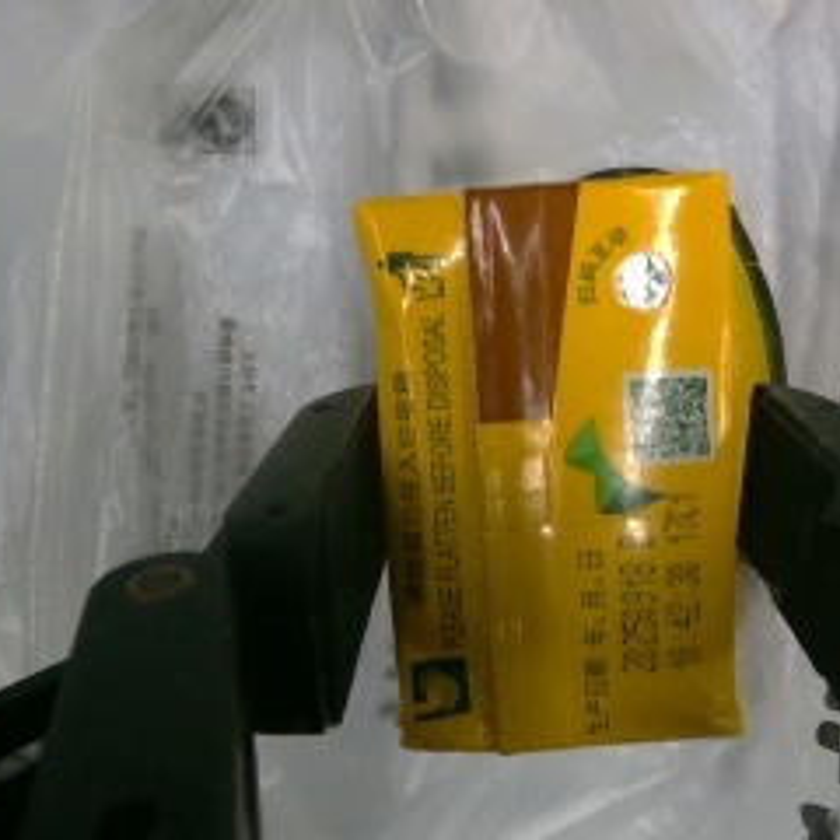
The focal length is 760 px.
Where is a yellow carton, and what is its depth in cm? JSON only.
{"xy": [568, 323], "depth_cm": 8.0}
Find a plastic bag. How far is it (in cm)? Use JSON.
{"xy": [78, 169], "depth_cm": 16.6}
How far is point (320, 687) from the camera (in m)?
0.073
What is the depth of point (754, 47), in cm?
18.1
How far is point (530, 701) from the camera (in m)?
0.084
